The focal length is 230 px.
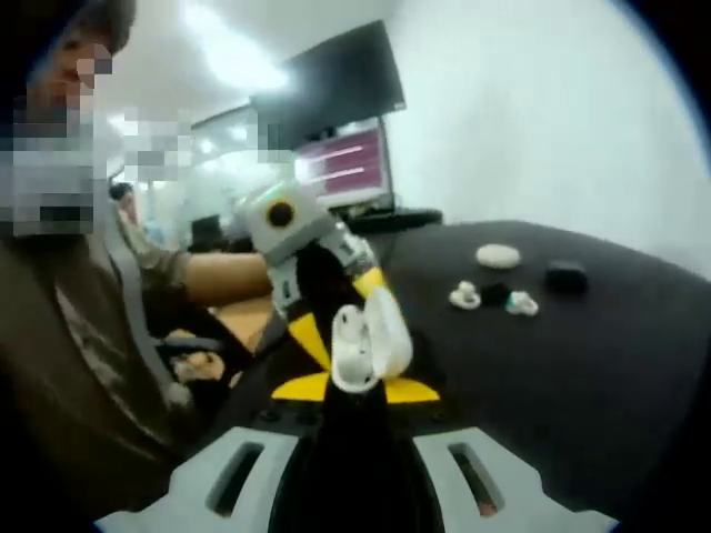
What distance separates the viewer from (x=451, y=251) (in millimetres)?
393

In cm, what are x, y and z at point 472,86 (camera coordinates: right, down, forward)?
(45.8, -71.9, 63.4)

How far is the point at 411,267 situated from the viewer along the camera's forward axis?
0.34 meters

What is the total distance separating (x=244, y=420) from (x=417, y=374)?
10.6 centimetres

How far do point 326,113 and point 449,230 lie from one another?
55.6cm

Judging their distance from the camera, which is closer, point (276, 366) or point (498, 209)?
point (276, 366)

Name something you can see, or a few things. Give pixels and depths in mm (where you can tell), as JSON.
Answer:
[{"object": "white earphone", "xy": [464, 297], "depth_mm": 199}, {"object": "white charging case", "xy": [362, 343], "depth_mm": 108}, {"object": "closed white case", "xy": [498, 258], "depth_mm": 263}, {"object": "teal-tipped earphone", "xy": [519, 304], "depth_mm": 161}, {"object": "black case", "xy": [566, 277]}, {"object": "dark monitor", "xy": [332, 106], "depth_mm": 644}]

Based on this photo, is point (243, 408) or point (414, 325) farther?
point (414, 325)

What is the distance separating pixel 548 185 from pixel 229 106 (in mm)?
3331

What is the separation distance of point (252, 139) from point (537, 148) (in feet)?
9.66

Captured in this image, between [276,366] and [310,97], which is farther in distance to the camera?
[310,97]

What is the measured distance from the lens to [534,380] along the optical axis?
94 mm

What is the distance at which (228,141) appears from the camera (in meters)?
2.36

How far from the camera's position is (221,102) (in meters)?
2.12

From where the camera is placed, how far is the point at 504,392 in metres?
0.10

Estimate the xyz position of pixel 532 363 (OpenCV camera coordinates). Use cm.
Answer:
(10.9, 6.0, 10.7)

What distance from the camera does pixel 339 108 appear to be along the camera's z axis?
0.64 m

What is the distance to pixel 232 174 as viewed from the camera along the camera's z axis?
246.4cm
